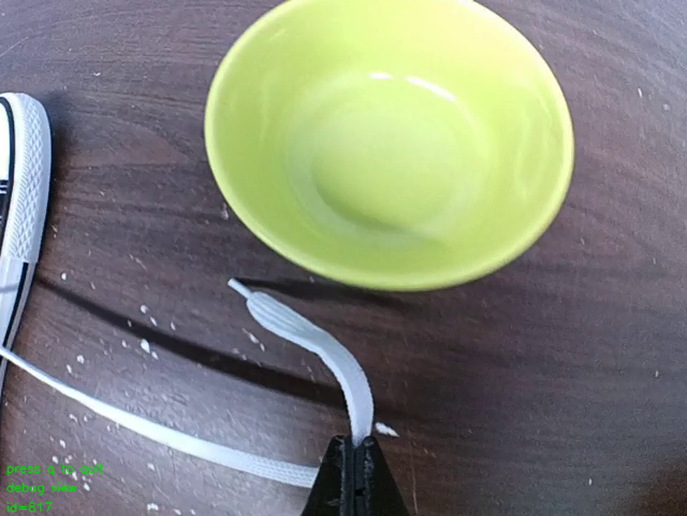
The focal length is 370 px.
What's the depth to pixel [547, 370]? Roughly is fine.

13 centimetres

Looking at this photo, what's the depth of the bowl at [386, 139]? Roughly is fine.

14 centimetres

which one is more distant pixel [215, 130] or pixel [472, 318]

pixel [472, 318]

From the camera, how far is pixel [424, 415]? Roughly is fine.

13 centimetres

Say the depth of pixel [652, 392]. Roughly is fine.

12 centimetres

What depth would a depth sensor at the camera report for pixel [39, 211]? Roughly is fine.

14 centimetres

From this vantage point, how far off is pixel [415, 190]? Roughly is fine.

13 centimetres

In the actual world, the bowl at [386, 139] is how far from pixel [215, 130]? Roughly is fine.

7 centimetres

